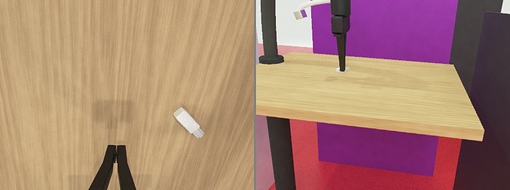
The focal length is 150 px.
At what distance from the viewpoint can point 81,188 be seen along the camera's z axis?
239mm

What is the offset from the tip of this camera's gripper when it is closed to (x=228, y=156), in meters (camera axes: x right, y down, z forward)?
(0.169, 0.028, 0.049)

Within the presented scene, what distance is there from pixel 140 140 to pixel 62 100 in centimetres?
11.8

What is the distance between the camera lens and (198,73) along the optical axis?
0.19m

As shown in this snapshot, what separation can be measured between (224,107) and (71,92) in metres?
0.20

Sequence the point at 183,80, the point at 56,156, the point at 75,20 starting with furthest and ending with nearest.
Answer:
the point at 56,156
the point at 183,80
the point at 75,20

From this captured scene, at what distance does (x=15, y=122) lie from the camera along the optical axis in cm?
19.6

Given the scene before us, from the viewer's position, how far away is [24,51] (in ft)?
0.55

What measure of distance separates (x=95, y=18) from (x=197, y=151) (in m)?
0.23

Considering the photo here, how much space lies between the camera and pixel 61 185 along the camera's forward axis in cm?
23.5

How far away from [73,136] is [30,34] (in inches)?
5.29

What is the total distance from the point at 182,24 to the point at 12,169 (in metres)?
0.30

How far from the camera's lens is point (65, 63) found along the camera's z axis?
0.572 feet

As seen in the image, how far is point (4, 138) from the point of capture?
203 mm

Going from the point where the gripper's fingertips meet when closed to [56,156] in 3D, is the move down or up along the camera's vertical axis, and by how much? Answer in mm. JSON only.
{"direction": "down", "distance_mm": 23}

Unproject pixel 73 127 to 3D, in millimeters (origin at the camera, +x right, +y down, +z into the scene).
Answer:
(-73, 44, 202)

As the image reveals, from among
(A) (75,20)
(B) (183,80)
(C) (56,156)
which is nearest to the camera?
(A) (75,20)

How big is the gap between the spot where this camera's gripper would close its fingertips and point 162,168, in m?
0.10

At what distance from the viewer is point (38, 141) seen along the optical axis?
0.678 ft

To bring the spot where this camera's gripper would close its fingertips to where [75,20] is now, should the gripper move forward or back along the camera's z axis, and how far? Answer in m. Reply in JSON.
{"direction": "back", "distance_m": 0.022}

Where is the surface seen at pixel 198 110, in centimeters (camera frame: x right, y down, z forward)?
(9.8, 2.2, 20.3)

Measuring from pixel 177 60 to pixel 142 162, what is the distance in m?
0.16

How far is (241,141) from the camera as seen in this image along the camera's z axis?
0.22m

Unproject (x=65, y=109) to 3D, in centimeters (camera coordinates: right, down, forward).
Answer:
(-8.0, 1.9, 19.3)

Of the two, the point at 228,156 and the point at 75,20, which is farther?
the point at 228,156

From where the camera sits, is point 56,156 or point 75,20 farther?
point 56,156
